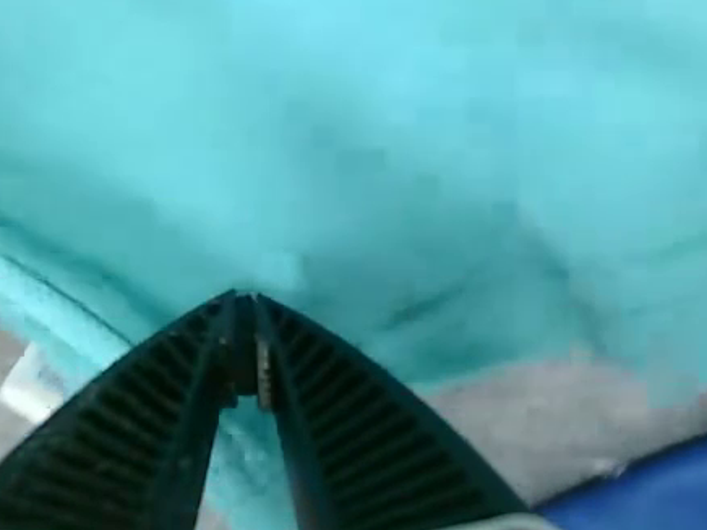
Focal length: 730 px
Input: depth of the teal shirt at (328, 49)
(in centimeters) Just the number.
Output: 12.3
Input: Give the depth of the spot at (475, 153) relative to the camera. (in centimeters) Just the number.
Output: 13.4
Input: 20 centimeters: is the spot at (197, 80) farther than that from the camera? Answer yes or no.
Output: No.
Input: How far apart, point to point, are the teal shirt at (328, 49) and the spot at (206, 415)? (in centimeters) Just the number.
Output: 6.3
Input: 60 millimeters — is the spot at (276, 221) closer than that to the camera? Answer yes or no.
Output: No.
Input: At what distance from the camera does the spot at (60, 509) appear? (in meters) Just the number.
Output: 0.084
